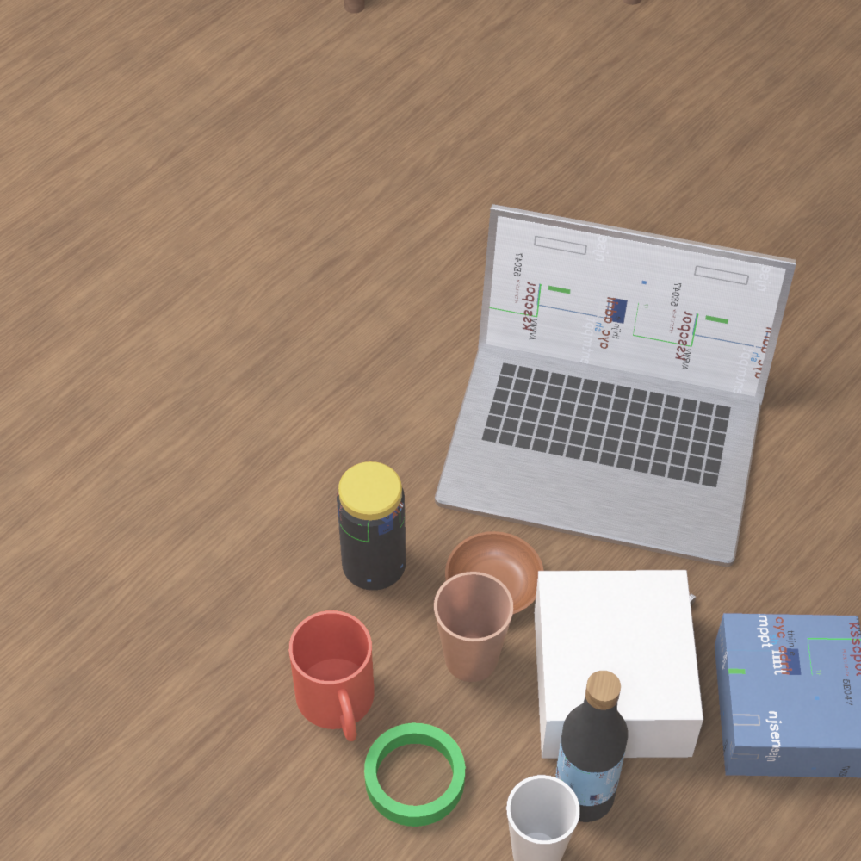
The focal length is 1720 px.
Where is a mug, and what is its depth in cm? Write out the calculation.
Location: (332, 659)
Opposite edges: (328, 610), (335, 728)
Size in pixels = sqrt((335 - 328)**2 + (728 - 610)**2) = 118 px
True size ~ 12.1 cm
Depth = focal length * true size / size in pixels = 1720 * 12.1 / 118 = 176.4 cm
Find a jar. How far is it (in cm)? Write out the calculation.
Location: (372, 525)
Opposite edges: (339, 527), (405, 524)
Size in pixels = sqrt((405 - 339)**2 + (527 - 524)**2) = 66 px
True size ~ 6.6 cm
Depth = focal length * true size / size in pixels = 1720 * 6.6 / 66 = 172.0 cm
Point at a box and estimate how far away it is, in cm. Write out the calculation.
Location: (789, 694)
Opposite edges: (787, 615), (787, 776)
Size in pixels = 776 - 615 = 161 px
True size ~ 15.8 cm
Depth = focal length * true size / size in pixels = 1720 * 15.8 / 161 = 168.8 cm
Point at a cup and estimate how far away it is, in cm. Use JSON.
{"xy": [473, 618], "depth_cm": 175.4}
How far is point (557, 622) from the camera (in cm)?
169.3
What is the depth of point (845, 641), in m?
1.701
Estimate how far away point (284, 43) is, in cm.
229.9
